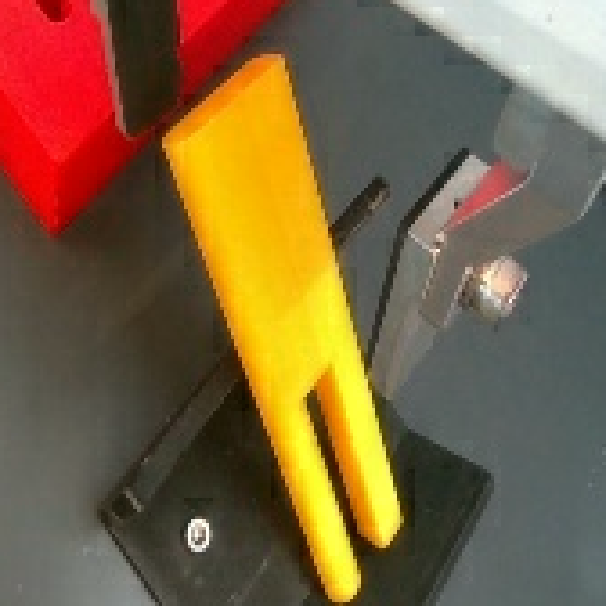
The point at (117, 286) lies at roughly 23 centimeters from the camera.
The point at (485, 146) lies at roughly 34 centimeters from the camera.
The point at (344, 492) lies at roughly 24 centimeters from the camera.
The point at (131, 110) lies at roughly 17 centimeters from the camera.
The point at (146, 265) lies at roughly 24 centimeters from the camera.
The point at (236, 27) lies at roughly 26 centimeters from the camera.
A string stretched from the point at (117, 286) to the point at (485, 146) would measure 22 centimeters.
